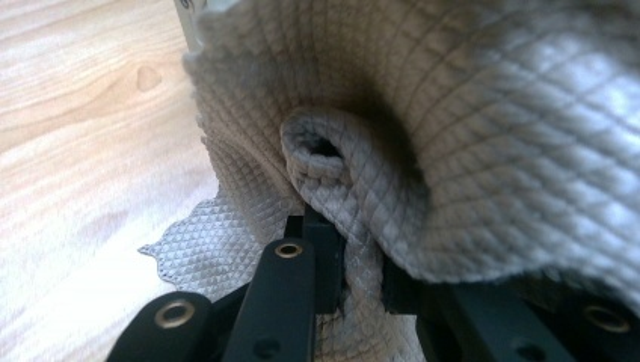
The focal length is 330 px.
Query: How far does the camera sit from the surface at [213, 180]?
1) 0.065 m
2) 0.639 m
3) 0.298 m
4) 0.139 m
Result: 4
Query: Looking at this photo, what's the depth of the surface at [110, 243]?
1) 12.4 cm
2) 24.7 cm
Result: 1
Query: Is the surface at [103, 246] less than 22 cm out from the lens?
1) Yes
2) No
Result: 1
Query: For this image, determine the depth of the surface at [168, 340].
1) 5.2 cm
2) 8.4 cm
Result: 1
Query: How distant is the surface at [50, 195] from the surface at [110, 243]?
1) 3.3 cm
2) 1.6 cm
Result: 1
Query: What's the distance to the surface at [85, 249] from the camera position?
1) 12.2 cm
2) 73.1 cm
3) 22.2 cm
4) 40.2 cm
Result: 1
